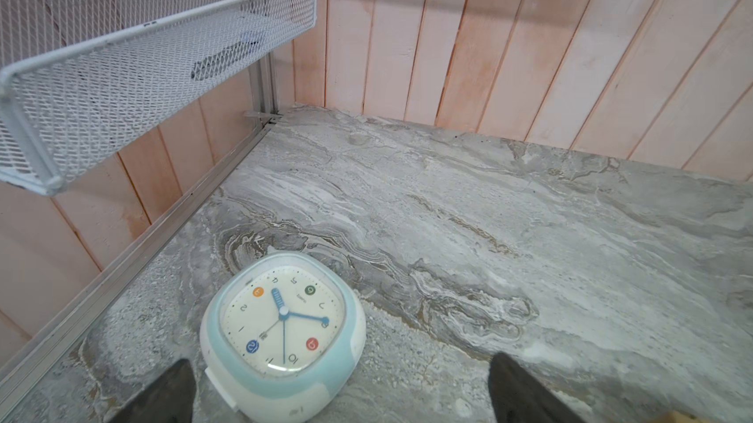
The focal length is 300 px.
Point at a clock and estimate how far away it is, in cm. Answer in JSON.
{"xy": [283, 329], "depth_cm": 18.7}
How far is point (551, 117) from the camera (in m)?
0.434
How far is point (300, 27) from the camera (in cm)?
34.4
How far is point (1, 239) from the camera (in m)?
0.221
